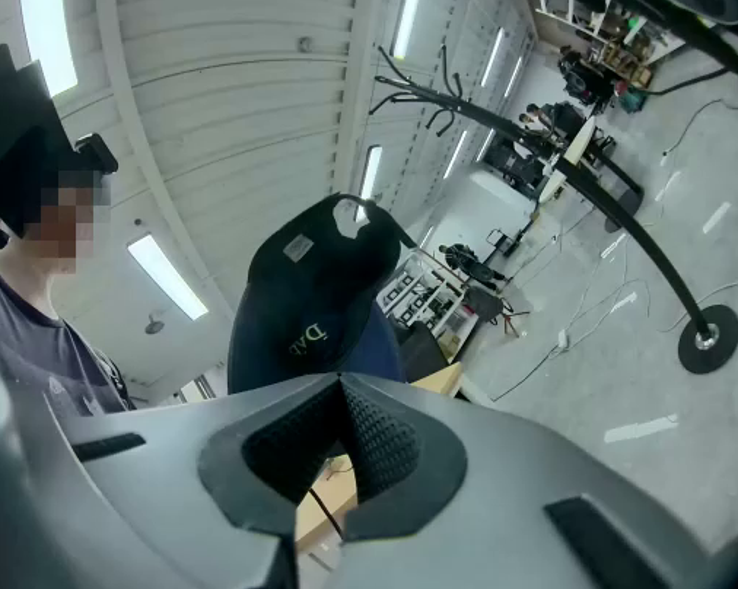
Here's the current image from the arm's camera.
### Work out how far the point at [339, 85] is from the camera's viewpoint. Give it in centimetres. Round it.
155 cm.

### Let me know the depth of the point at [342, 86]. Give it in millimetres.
1587 mm.

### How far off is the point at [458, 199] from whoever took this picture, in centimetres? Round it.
515 cm.

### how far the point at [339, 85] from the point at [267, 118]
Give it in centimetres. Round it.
82 cm.

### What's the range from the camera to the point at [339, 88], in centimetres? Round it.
158 cm.

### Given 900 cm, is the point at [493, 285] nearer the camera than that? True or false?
True.

